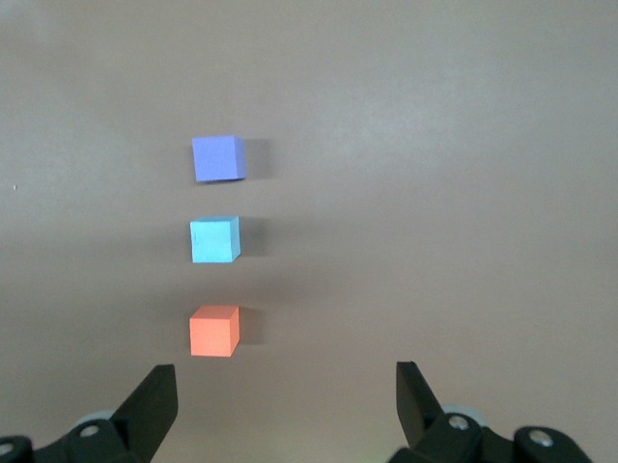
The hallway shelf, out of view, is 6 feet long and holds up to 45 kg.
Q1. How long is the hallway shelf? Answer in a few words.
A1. 6 feet long

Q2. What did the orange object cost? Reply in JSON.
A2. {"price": null, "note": "can't tell from the photo"}

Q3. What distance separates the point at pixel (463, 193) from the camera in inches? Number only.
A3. 22.6

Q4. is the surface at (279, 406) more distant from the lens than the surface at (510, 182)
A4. Yes

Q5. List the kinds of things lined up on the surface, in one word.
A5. Cubes

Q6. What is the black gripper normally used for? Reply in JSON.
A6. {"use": "gripping and picking up objects"}

